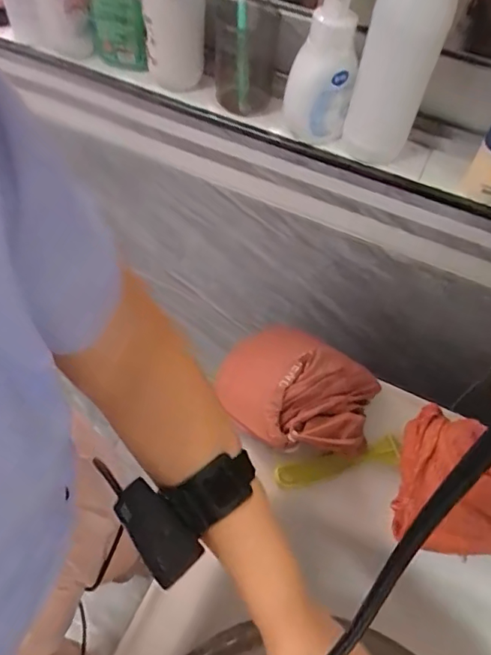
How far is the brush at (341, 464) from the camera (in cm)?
55.1
